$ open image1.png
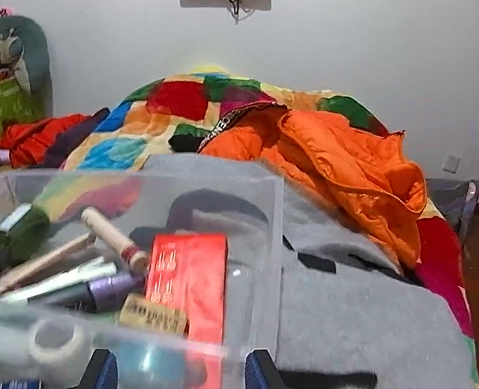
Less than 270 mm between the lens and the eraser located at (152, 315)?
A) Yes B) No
A
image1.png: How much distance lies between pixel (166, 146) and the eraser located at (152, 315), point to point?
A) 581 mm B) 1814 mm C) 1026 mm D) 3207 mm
A
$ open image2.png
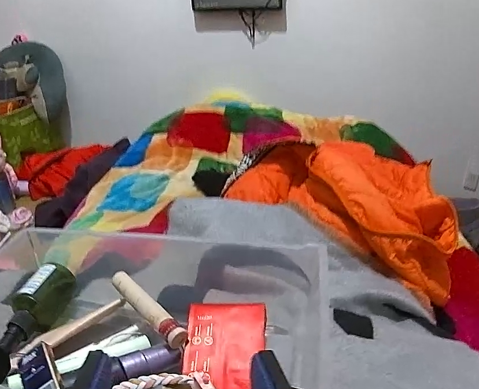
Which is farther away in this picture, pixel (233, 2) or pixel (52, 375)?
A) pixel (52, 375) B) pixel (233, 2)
B
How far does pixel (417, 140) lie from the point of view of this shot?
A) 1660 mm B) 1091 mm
A
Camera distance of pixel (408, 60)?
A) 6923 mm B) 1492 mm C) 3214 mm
B
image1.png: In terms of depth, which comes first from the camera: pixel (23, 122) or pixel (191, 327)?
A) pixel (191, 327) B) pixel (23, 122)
A
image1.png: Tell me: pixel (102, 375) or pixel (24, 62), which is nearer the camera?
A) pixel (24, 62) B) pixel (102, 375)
B
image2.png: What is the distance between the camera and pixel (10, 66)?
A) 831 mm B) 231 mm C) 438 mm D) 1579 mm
D
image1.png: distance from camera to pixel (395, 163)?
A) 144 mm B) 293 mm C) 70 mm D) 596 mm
D
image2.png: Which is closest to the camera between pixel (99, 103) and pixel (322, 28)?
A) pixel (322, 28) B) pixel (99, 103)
A
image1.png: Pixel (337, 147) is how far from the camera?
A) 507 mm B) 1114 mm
A
